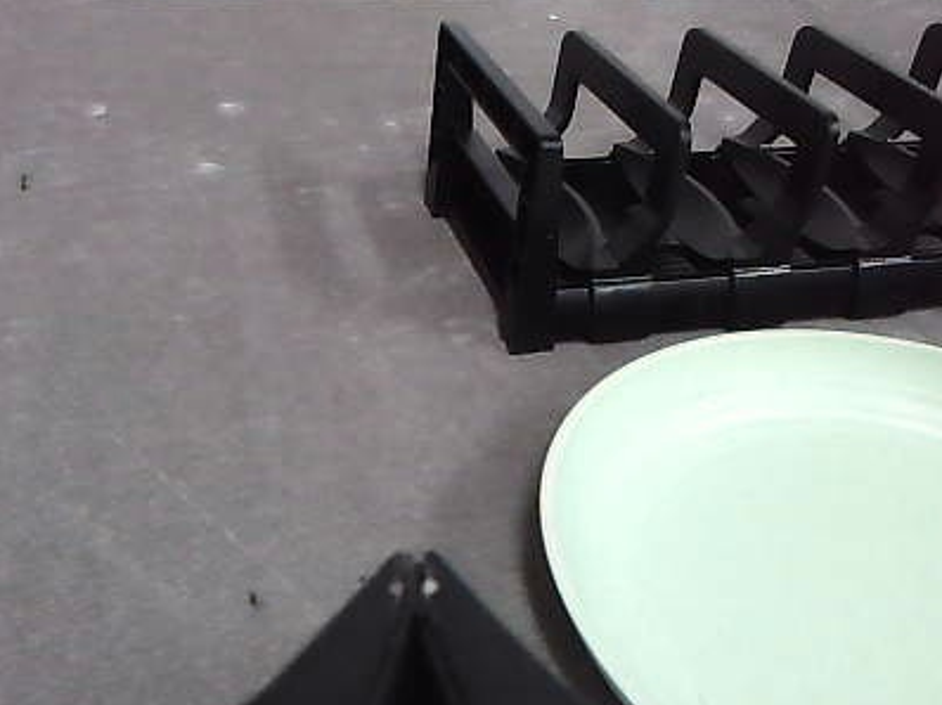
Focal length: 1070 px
the green plate at pixel <850, 559> forward offset from the gripper tips along the gripper's pointing direction: 6 inches
sideways alignment to the green plate at pixel <850, 559>: right 5 inches
